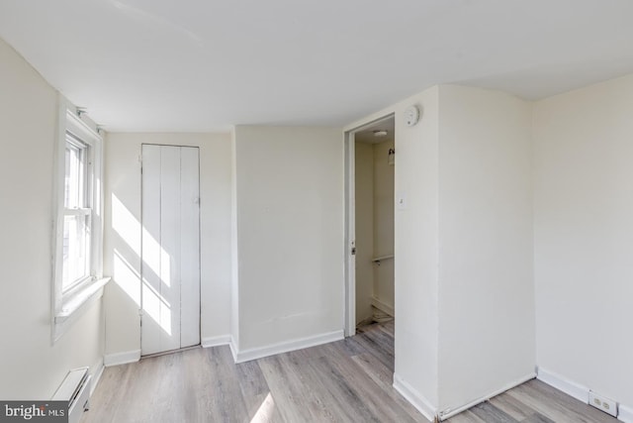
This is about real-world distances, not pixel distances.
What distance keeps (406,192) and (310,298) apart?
151 cm

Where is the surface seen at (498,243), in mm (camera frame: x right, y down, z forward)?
(1337, 232, 2090)

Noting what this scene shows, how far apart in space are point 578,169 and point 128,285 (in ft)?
12.8

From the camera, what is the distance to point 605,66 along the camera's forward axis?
1.68 metres

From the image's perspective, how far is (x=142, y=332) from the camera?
278 centimetres

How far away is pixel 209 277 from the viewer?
9.79ft

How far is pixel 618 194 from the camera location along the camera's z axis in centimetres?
186

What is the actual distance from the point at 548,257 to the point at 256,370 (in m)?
2.55

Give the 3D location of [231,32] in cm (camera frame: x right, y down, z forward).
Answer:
(-36, -75, 120)

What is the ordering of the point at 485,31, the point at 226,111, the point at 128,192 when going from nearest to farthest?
the point at 485,31 < the point at 226,111 < the point at 128,192

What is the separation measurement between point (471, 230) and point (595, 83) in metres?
1.29

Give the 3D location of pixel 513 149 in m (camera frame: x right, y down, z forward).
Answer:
(1.50, -0.47, 2.16)

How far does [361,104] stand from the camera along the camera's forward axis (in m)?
2.23

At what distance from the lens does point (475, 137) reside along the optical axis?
1981mm

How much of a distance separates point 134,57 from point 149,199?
1.72 meters

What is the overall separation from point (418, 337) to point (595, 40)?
1933mm

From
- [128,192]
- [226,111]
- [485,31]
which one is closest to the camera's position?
[485,31]

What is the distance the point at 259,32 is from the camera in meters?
1.21

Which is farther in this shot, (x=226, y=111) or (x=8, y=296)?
(x=226, y=111)

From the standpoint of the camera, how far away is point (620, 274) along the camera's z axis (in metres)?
1.85

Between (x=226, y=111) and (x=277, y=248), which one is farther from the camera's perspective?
(x=277, y=248)

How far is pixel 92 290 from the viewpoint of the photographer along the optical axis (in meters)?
2.29

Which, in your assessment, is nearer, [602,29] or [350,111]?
[602,29]
